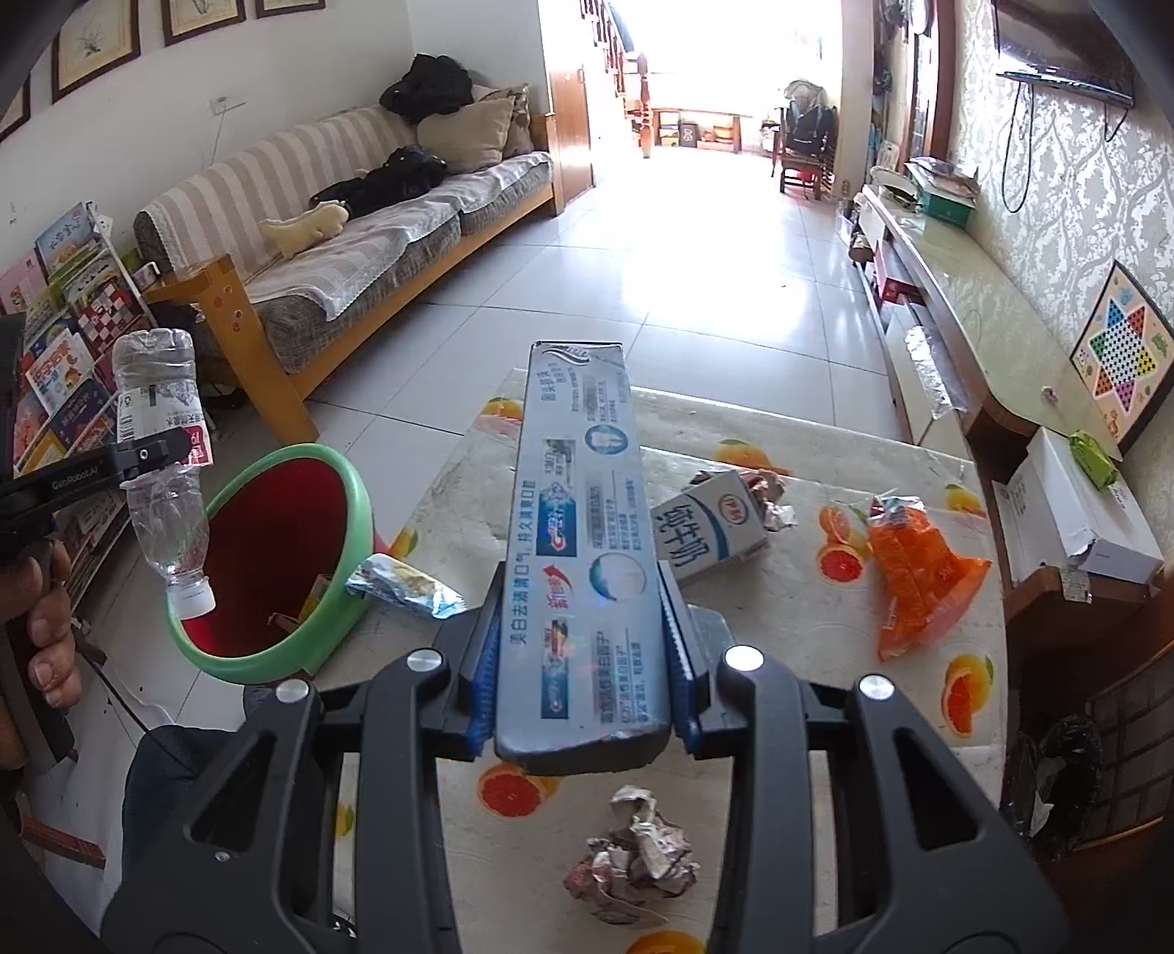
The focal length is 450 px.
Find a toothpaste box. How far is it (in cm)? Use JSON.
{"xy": [580, 671], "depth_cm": 8.2}
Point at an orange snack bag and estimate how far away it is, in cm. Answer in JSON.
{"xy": [931, 581], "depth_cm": 25.0}
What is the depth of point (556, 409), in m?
0.138
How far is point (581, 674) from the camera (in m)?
0.082
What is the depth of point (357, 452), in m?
1.076
